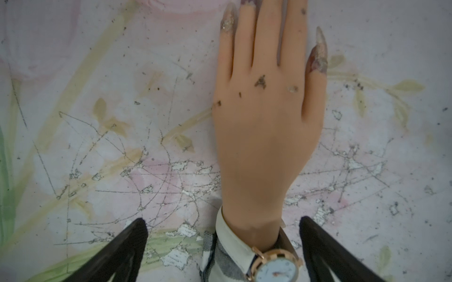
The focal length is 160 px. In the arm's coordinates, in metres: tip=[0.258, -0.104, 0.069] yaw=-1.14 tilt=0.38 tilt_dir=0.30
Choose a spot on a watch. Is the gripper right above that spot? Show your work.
Watch: pixel (275, 266)
Going straight down, the gripper lands at: (221, 204)
Gap right in the picture ~ 0.033 m
Gap up in the picture ~ -0.026 m
Picture right, in the arm's axes = (cos(yaw), sin(yaw)) = (cos(-1.14), sin(-1.14)) = (0.418, -0.909)
Picture up, in the arm's axes = (-sin(yaw), cos(yaw)) = (0.909, 0.418)
Move = gap right * picture right + gap up * picture up = 0.033 * (0.418, -0.909) + (-0.026) * (0.909, 0.418) = (-0.010, -0.041) m
Target = tip + move = (0.258, -0.104) + (-0.010, -0.041) = (0.248, -0.145) m
Distance to move = sqrt((-0.010)**2 + (-0.041)**2) = 0.042 m
Lined up (within 0.02 m)? 0.042 >= 0.02, so no
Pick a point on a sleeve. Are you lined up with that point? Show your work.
Sleeve: pixel (228, 256)
Going straight down, the gripper lands at: (221, 204)
Gap right in the picture ~ 0.005 m
Gap up in the picture ~ -0.031 m
Picture right, in the arm's axes = (cos(yaw), sin(yaw)) = (cos(-1.14), sin(-1.14)) = (0.418, -0.909)
Picture up, in the arm's axes = (-sin(yaw), cos(yaw)) = (0.909, 0.418)
Move = gap right * picture right + gap up * picture up = 0.005 * (0.418, -0.909) + (-0.031) * (0.909, 0.418) = (-0.026, -0.018) m
Target = tip + move = (0.258, -0.104) + (-0.026, -0.018) = (0.232, -0.122) m
Distance to move = sqrt((-0.026)**2 + (-0.018)**2) = 0.032 m
Lined up (within 0.02 m)? 0.032 >= 0.02, so no
